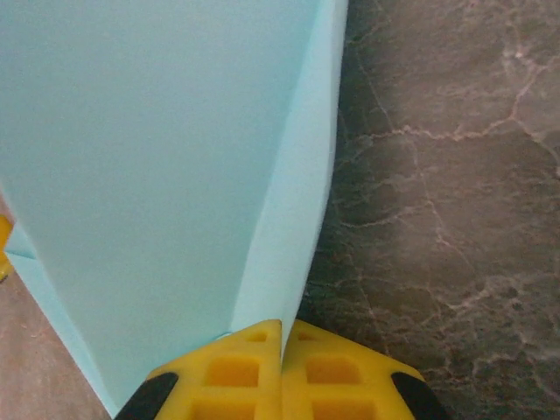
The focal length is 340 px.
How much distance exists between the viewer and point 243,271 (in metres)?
0.10

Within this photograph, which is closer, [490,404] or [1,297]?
[490,404]

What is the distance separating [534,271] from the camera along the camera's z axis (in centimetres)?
6.2

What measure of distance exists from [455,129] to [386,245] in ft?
0.10

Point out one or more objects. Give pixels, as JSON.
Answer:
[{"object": "light turquoise paper", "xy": [157, 174]}]

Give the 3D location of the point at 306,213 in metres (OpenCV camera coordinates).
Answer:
(0.006, 0.002, 0.088)

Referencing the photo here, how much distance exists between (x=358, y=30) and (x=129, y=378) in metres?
0.13

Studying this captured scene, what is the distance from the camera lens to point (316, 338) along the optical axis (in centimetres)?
7.8

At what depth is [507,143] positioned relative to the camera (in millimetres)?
63

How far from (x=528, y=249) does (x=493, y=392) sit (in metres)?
0.03

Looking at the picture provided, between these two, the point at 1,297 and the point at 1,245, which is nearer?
the point at 1,245

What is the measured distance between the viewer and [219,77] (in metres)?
0.10

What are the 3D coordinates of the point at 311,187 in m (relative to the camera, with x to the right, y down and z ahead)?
(0.007, -0.005, 0.087)

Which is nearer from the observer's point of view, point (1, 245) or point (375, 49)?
point (375, 49)

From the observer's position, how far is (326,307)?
0.298 ft

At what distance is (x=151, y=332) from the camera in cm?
11.8

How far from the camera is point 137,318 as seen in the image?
0.12m
